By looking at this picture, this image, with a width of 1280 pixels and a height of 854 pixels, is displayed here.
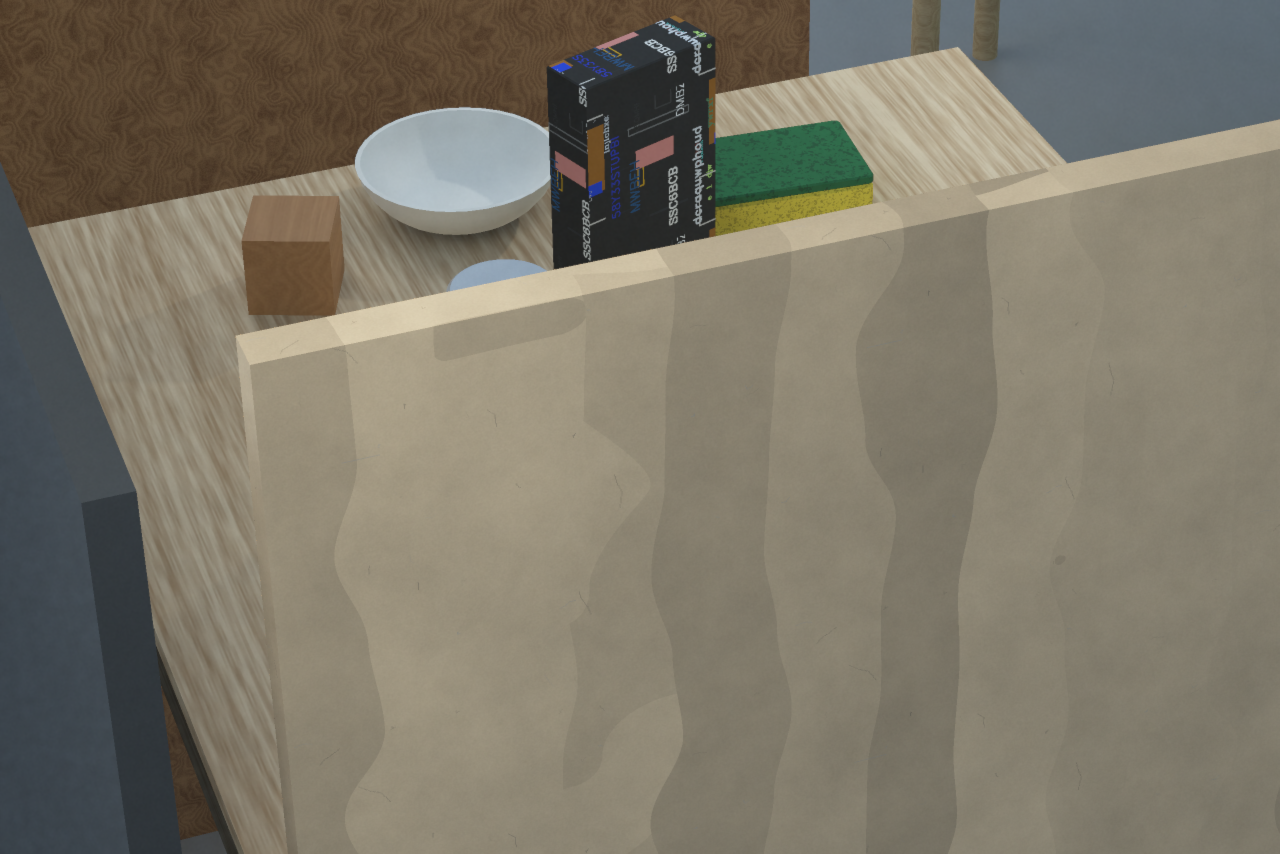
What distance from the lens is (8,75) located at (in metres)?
2.232

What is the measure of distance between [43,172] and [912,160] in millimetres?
629

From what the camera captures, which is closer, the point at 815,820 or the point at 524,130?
the point at 815,820

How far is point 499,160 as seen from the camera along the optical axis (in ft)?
6.621

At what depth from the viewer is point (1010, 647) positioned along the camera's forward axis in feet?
4.494

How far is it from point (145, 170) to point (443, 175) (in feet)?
1.208

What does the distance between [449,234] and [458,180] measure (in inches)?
2.77

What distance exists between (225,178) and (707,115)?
59.9 centimetres

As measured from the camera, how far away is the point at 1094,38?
12.222ft

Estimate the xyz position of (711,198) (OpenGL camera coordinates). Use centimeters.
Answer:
(4.0, 12.9, -186.7)

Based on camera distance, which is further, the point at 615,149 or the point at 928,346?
the point at 615,149

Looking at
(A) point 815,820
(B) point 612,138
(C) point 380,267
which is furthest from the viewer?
(C) point 380,267

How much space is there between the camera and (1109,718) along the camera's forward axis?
1.414 meters

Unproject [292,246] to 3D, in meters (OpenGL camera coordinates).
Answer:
(-0.197, 0.102, -1.874)

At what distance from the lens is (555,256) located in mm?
1853

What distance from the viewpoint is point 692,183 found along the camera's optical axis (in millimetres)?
1851

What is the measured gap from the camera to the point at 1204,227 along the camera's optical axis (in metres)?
1.282
